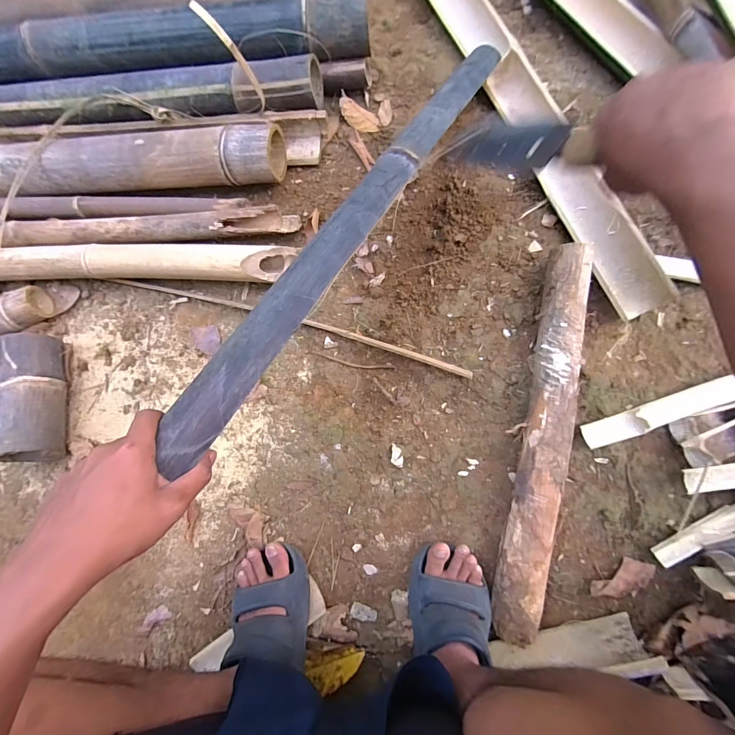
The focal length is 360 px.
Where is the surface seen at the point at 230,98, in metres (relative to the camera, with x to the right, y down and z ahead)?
(-0.264, -0.520, 0.695)

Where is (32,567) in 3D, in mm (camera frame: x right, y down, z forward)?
(-205, 122, 220)

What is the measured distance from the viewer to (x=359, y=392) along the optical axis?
0.627 meters

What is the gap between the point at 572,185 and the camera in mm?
625

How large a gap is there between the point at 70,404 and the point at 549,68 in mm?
1144

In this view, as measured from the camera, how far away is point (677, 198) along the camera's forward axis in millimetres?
253

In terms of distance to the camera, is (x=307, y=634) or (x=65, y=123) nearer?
(x=307, y=634)

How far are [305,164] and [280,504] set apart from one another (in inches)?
25.87

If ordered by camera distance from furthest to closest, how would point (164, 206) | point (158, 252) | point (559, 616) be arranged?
point (164, 206) → point (158, 252) → point (559, 616)

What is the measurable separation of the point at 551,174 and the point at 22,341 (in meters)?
0.982

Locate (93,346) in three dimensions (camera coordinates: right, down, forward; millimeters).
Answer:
(-532, -41, 700)

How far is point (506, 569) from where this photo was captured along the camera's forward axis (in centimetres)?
54.0

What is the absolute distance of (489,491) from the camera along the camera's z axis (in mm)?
598

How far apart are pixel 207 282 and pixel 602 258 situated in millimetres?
717

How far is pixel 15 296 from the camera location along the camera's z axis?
691 mm

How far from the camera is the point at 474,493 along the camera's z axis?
23.51 inches

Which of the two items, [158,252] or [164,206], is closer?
[158,252]

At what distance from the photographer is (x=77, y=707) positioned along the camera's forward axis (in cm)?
30.2

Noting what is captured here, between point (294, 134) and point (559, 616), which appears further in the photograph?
point (294, 134)

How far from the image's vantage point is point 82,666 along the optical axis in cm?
35.3

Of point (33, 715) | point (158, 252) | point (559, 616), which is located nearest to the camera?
point (33, 715)

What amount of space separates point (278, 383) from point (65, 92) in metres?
0.736

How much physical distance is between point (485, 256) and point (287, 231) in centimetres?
36.6
